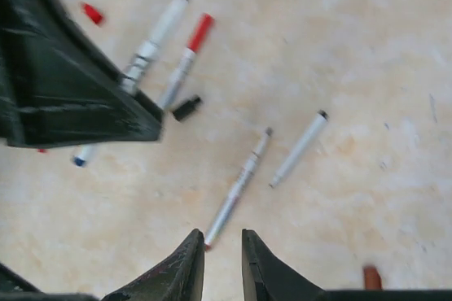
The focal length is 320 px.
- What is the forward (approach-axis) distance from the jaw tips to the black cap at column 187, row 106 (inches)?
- 7.9 in
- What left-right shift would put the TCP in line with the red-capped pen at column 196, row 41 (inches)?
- Left 1.3 in
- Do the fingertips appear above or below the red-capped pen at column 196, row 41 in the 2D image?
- Below
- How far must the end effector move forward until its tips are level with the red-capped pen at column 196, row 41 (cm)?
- 26.5 cm
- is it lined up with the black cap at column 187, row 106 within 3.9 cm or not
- No
